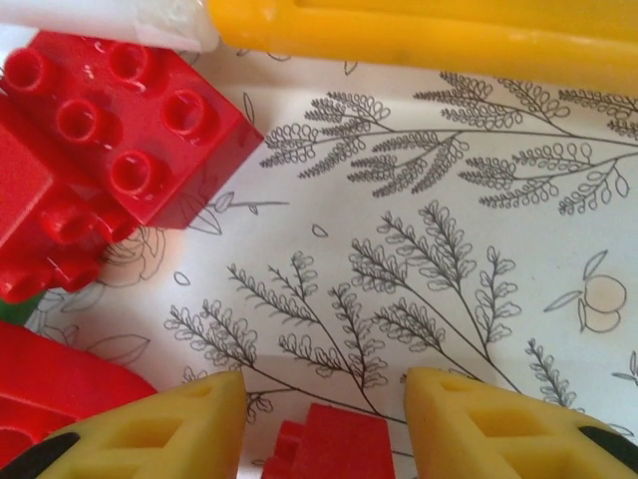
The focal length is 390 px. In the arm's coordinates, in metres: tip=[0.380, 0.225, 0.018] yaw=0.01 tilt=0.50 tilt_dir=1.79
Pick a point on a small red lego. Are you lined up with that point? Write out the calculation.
Small red lego: pixel (334, 447)
Spot straight below the gripper: (328, 383)
Error right in the image ≈ 0.002 m
Error up in the image ≈ -0.009 m
Image right, in the arm's axes = (cos(yaw), sin(yaw)) = (cos(0.01), sin(0.01)) = (1.000, 0.010)
Image up, in the arm's axes = (-sin(yaw), cos(yaw)) = (-0.010, 1.000)
Move = error right × image right + error up × image up = 0.002 × (1.000, 0.010) + (-0.009) × (-0.010, 1.000) = (0.002, -0.009) m
New position = tip + move = (0.380, 0.225) + (0.002, -0.009) = (0.382, 0.216) m
Length of the move = √(0.002² + (-0.009)²) = 0.009 m
Lined up (within 0.02 m)? 0.009 < 0.02, so yes
